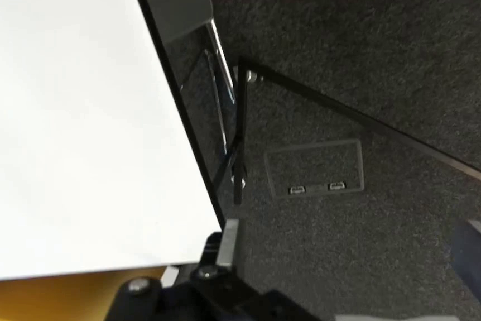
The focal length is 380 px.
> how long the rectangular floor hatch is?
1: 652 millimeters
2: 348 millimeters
2
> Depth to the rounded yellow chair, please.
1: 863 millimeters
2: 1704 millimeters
1
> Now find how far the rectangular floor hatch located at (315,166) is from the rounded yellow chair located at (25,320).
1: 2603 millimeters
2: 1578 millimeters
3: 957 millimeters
3
